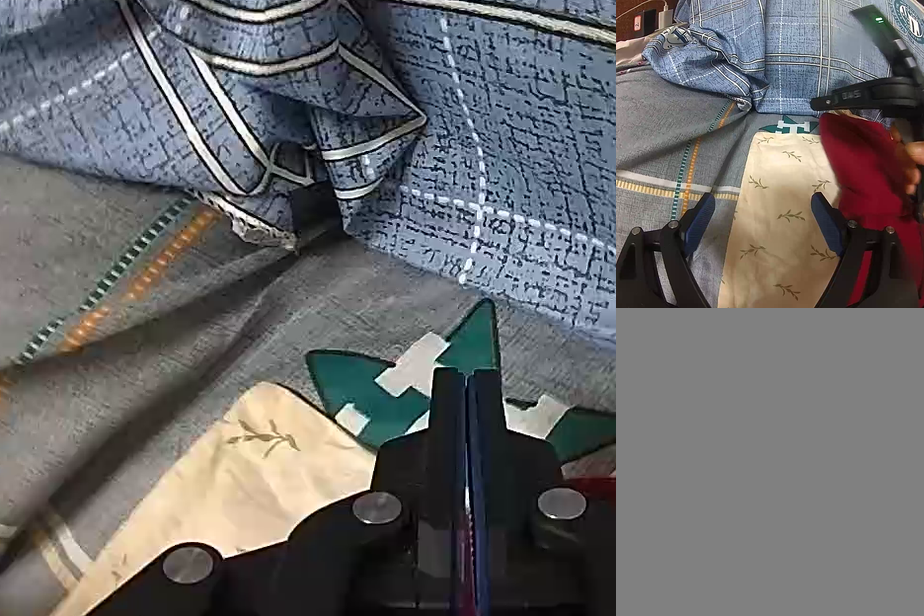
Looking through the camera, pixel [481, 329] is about 0.194 m away.
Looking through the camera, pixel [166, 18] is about 0.169 m away.
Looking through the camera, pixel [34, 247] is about 0.201 m away.
